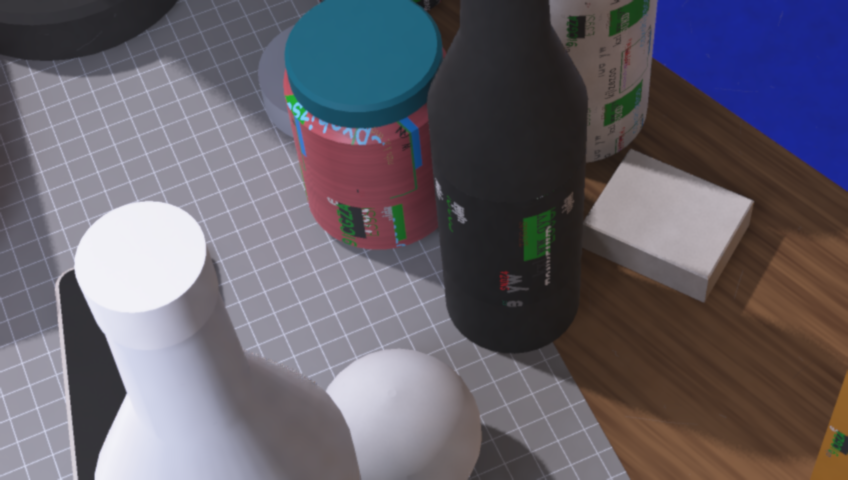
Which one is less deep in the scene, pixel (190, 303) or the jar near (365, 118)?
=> Pixel (190, 303).
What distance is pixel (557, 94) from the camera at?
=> 55.3 cm.
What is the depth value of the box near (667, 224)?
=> 68.6 cm.
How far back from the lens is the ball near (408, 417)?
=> 59.1 cm.
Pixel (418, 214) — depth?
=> 68.9 cm.
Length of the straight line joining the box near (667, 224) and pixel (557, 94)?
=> 15.2 cm.
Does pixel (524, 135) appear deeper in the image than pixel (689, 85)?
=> No.
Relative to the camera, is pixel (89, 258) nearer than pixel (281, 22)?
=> Yes.
